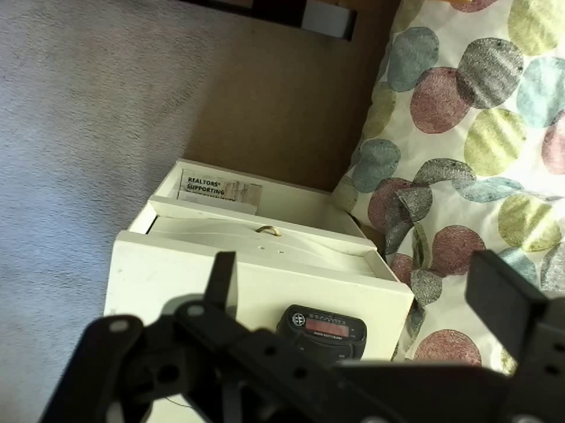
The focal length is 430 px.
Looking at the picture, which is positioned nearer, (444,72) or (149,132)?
(444,72)

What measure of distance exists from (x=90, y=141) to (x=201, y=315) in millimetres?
1244

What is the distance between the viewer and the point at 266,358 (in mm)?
89

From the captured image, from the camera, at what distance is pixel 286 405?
0.256ft

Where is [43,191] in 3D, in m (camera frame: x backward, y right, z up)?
(-1.244, -0.698, 0.059)

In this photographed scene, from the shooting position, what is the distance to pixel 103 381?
8.7 cm

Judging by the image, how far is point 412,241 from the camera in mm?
922

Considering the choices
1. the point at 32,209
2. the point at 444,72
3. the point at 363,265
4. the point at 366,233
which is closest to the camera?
the point at 363,265

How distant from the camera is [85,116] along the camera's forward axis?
1.197m

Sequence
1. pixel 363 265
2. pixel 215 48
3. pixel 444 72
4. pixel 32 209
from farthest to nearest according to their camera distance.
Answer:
pixel 32 209 > pixel 215 48 > pixel 444 72 > pixel 363 265

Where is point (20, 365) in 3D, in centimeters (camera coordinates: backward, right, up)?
(-139.6, -86.1, -50.6)

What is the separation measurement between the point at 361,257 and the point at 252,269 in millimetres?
297

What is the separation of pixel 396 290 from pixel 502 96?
19.27 inches

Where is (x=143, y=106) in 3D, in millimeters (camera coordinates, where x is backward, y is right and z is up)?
(-1203, -391, 296)

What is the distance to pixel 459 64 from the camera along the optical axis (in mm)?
896

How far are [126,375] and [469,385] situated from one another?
2.88 inches

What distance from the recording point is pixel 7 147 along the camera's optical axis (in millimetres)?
1201

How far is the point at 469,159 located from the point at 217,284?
2.881 ft

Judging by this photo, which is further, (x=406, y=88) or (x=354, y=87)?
(x=354, y=87)

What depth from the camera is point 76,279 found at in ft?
4.360

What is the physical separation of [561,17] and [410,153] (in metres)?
0.367

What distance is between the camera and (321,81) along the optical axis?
4.009 ft

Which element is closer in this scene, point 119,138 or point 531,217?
point 531,217
